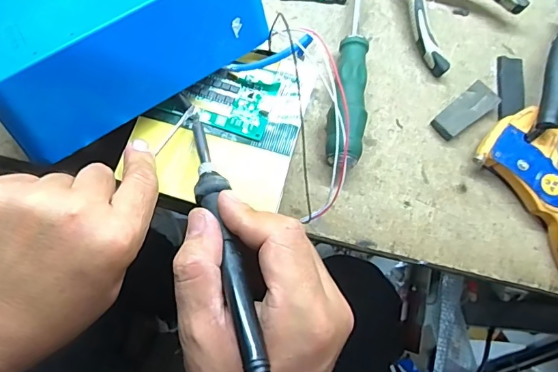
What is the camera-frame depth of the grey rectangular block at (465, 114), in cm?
39.8
